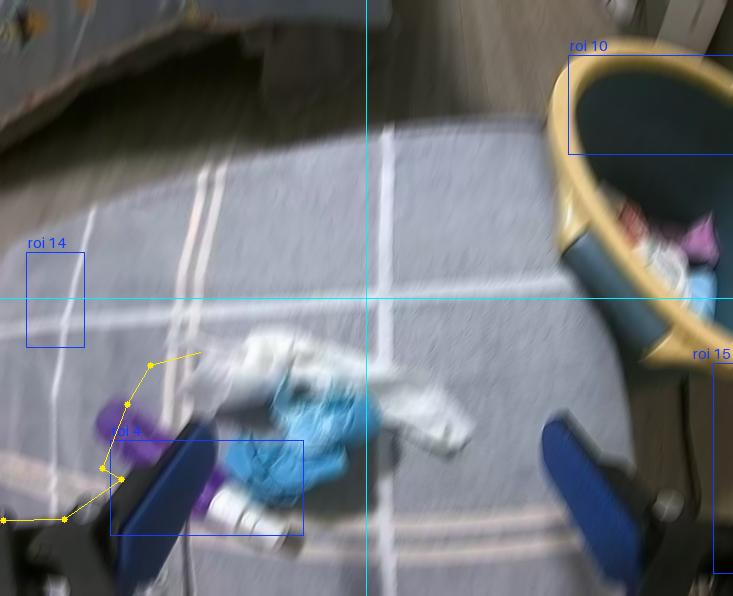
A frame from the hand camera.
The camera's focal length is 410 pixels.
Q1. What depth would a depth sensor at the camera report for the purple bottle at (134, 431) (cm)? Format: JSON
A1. {"value_cm": 18.4}

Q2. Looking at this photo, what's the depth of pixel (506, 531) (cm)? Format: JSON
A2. {"value_cm": 15.8}

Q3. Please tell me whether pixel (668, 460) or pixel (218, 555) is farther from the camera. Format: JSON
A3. {"value": "pixel (668, 460)"}

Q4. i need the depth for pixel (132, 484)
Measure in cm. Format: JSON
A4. {"value_cm": 7.2}

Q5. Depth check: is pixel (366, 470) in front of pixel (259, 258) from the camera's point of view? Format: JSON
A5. {"value": true}

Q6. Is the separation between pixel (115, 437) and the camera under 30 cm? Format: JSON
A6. {"value": true}

